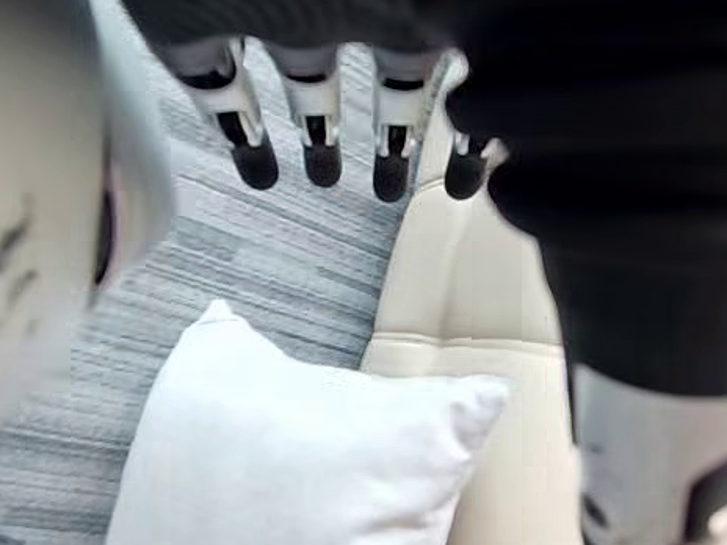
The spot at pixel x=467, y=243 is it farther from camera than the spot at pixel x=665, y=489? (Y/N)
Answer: Y
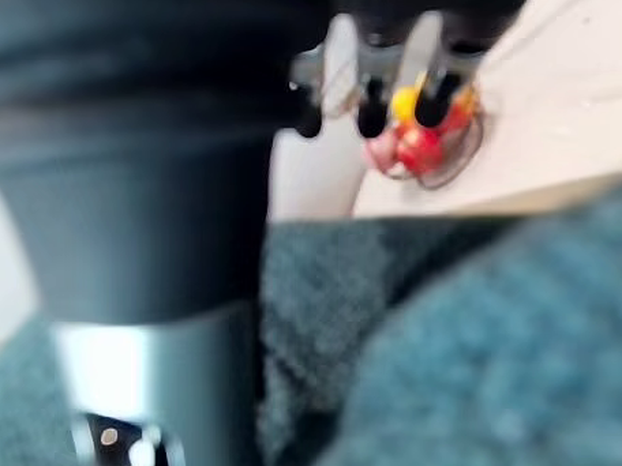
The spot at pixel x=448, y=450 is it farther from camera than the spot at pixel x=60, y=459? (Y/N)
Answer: N
